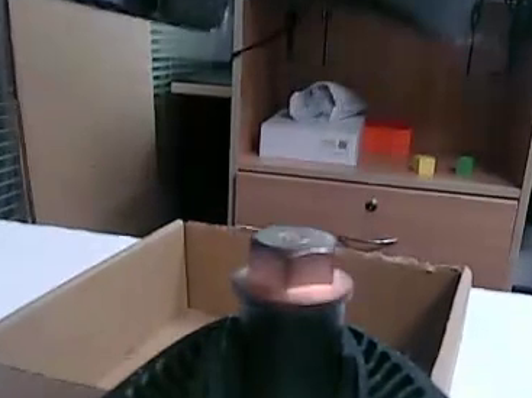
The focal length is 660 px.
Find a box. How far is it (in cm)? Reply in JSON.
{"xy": [313, 141], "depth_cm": 100.0}
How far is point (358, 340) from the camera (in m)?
0.126
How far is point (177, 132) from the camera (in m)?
1.265
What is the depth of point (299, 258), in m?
0.111
